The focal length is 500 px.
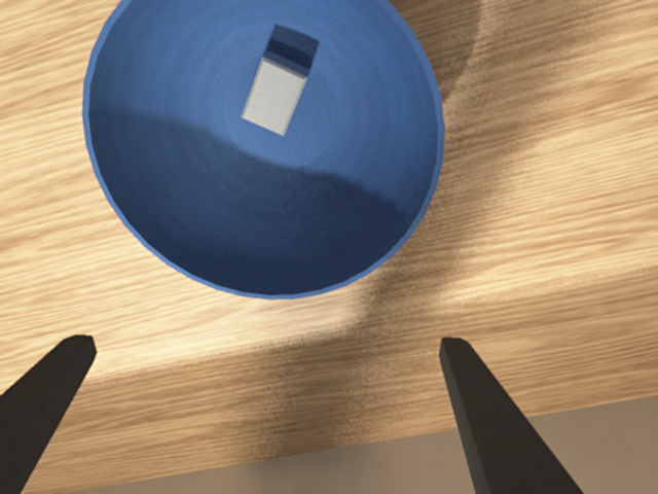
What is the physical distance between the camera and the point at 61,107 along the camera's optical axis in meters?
0.300

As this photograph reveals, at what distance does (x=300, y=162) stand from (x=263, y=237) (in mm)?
51

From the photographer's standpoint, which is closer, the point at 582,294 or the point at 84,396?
the point at 582,294

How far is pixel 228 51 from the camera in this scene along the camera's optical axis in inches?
10.79

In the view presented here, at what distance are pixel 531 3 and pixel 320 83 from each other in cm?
11.7

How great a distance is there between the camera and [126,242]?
1.125 feet

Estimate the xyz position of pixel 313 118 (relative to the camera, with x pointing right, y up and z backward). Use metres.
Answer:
(-0.009, 0.074, -0.293)

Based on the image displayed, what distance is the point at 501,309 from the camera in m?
0.357

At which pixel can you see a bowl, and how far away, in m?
(248, 175), 0.309 m

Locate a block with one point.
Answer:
(275,93)

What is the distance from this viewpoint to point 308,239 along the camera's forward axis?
30.0 centimetres

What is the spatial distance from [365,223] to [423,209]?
0.159ft

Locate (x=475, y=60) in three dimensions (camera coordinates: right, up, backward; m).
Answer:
(0.081, 0.103, -0.278)

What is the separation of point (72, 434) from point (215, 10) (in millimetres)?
377

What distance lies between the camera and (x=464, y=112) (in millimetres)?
292

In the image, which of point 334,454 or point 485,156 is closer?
point 485,156

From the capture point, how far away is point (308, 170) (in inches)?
12.09

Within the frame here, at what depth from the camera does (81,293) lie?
0.365 metres

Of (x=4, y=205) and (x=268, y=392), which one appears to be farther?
(x=268, y=392)
